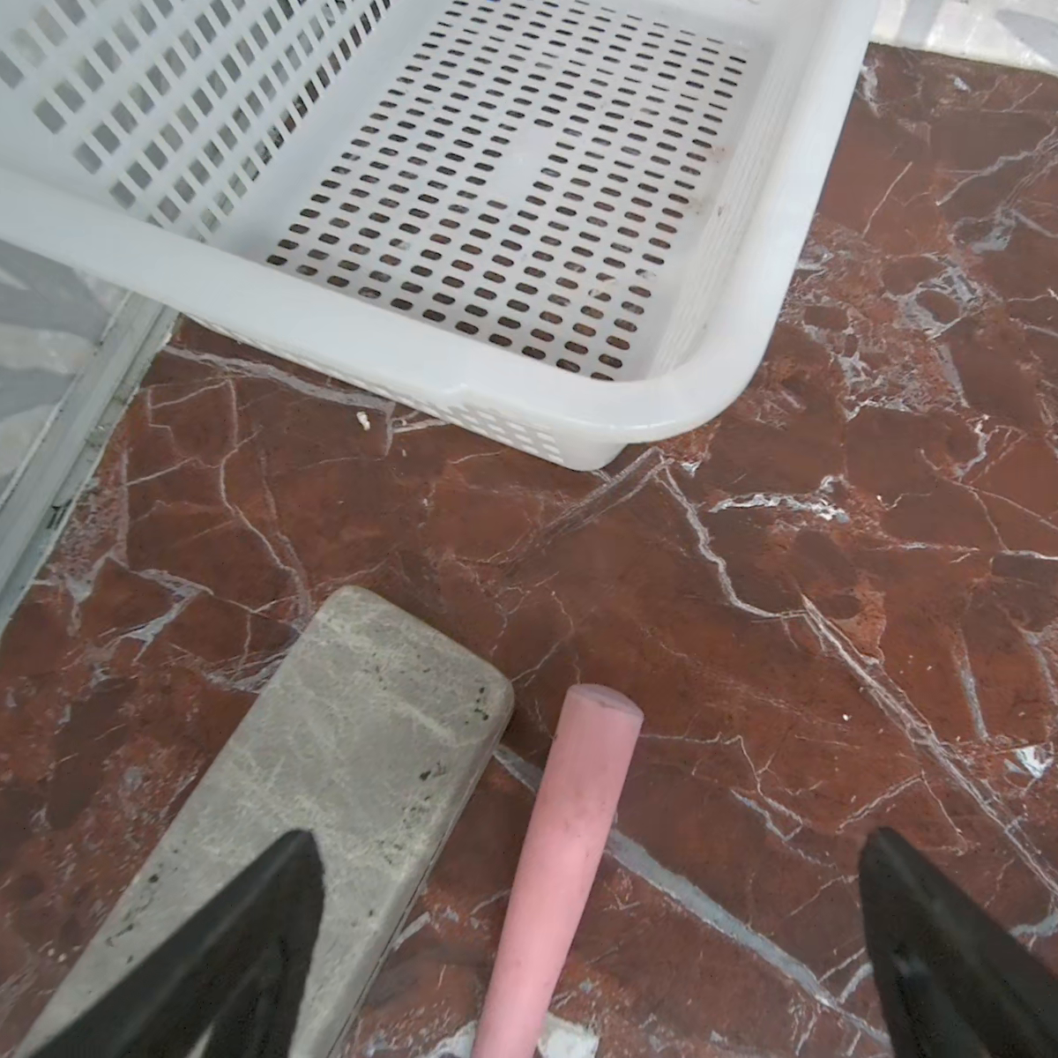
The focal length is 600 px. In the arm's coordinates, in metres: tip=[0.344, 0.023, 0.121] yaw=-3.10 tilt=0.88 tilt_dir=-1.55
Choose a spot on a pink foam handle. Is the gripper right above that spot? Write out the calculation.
Pink foam handle: pixel (601, 721)
Where the gripper would land: (576, 842)
Offset right in the picture ≈ 0.007 m
Offset up in the picture ≈ 0.031 m
Picture right, in the arm's axes = (cos(yaw), sin(yaw)) = (cos(-3.10), sin(-3.10)) = (-0.999, -0.042)
Picture up, in the arm's axes = (-sin(yaw), cos(yaw)) = (0.042, -0.999)
Move = offset right × picture right + offset up × picture up = 0.007 × (-0.999, -0.042) + 0.031 × (0.042, -0.999) = (-0.006, -0.031) m
Target = tip + move = (0.344, 0.023) + (-0.006, -0.031) = (0.338, -0.008) m
Length of the move = √((-0.006)² + (-0.031)²) = 0.032 m
Lined up (within 0.02 m)? 0.032 ≥ 0.02, so no
